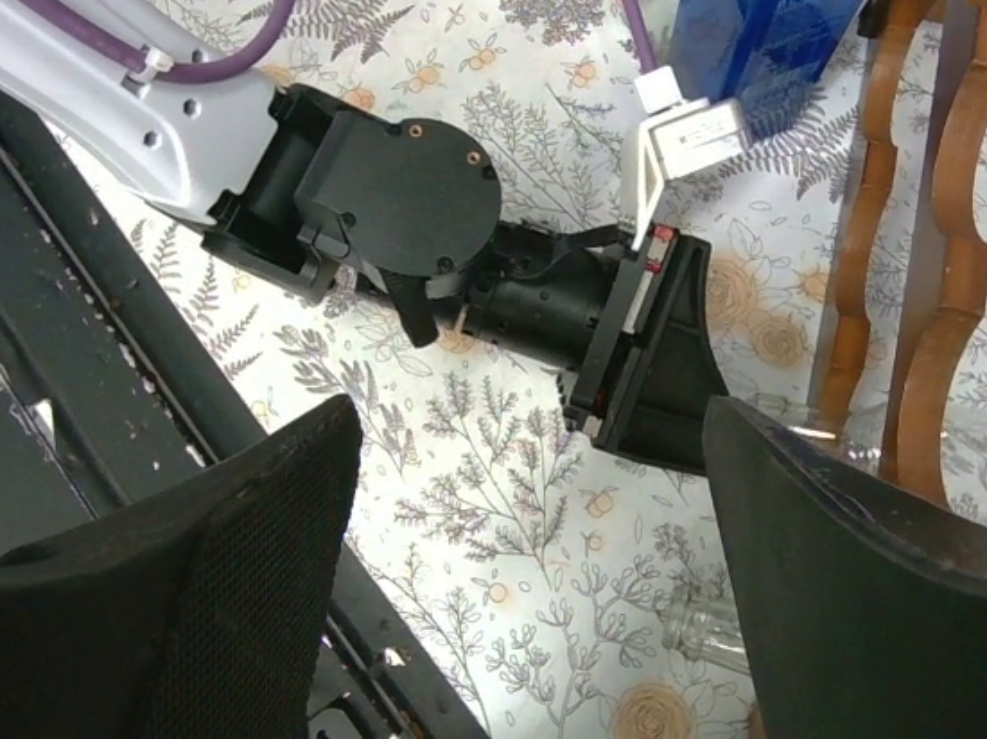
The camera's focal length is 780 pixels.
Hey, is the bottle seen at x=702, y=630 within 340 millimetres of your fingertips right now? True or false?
True.
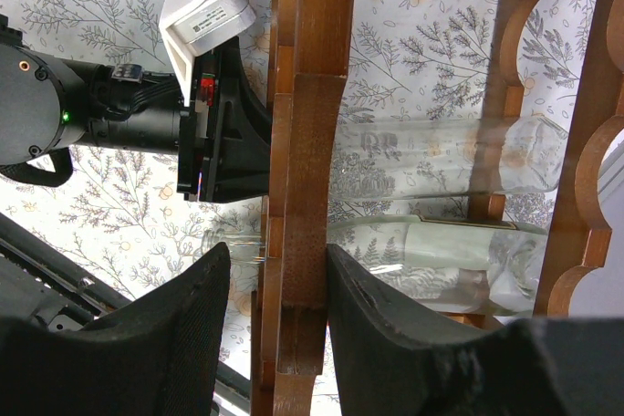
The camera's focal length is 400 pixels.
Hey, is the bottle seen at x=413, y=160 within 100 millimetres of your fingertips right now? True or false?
False.
